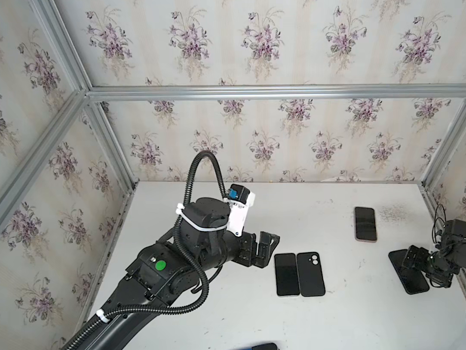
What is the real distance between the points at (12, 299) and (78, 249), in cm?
25.9
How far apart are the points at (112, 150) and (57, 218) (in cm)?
33.7
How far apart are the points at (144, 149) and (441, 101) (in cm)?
106.3
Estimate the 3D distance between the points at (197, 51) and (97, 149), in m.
0.469
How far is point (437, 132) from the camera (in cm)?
113.0
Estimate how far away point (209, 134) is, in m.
1.149
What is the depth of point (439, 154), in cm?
118.1
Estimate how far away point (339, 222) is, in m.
1.110
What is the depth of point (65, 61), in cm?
86.2
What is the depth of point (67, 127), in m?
0.843
